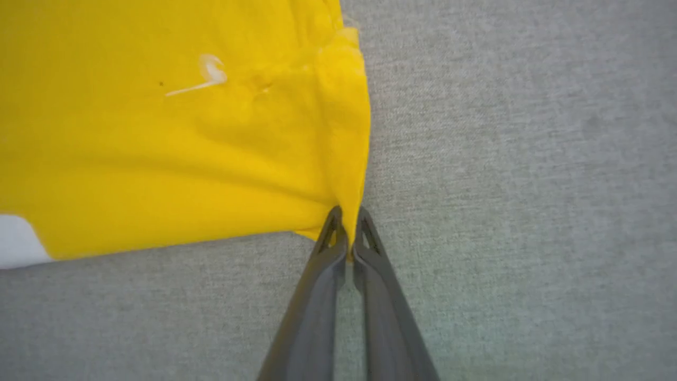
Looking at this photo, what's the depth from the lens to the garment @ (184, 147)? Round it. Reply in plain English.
Maybe 4 inches.
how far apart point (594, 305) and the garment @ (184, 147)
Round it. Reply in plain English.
Around 6 inches.
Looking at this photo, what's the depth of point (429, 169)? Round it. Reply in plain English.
Maybe 4 inches.
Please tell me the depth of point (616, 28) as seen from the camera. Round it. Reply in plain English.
Roughly 4 inches.
